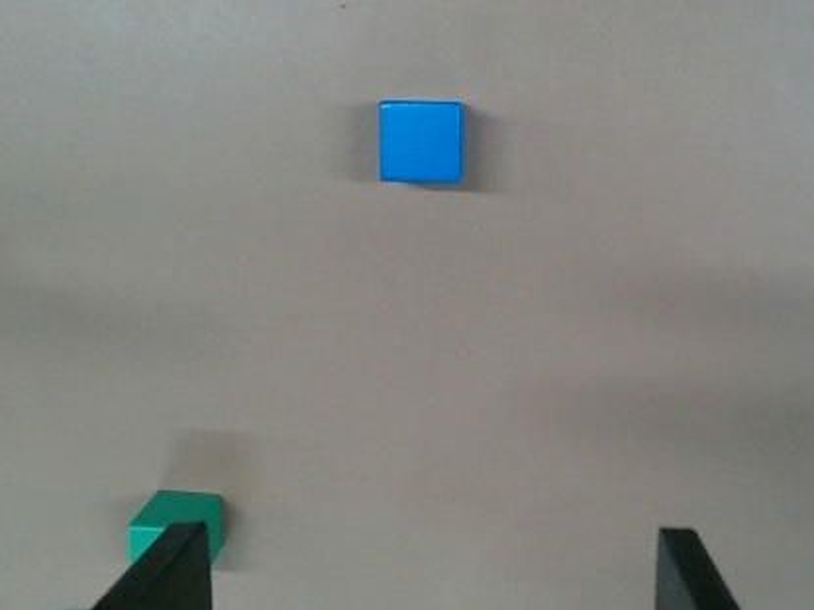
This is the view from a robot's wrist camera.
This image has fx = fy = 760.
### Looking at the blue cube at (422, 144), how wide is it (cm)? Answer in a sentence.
The blue cube at (422, 144) has a width of 5.4 centimeters.

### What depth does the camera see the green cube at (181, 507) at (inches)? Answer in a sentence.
Looking through the camera, the green cube at (181, 507) is about 22.1 inches away.

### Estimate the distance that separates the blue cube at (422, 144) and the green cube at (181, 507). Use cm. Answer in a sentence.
The segment joining the blue cube at (422, 144) and the green cube at (181, 507) has a length of 33.1 centimeters.

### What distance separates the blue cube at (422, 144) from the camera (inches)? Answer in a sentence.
Seen from the camera, the blue cube at (422, 144) lies at a depth of 18.3 inches.

